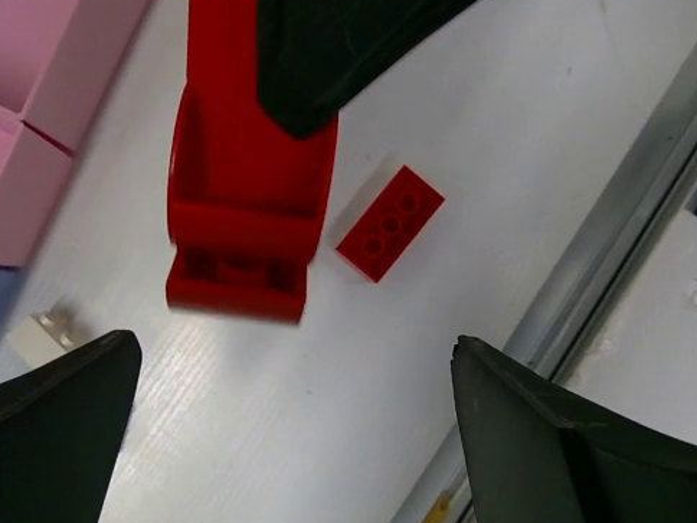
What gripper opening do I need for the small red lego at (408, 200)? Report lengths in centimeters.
3.1 cm
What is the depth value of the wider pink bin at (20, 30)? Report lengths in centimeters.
33.0 cm
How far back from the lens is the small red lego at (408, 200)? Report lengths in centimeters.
32.7 cm
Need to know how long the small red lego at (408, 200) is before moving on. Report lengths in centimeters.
6.3 cm
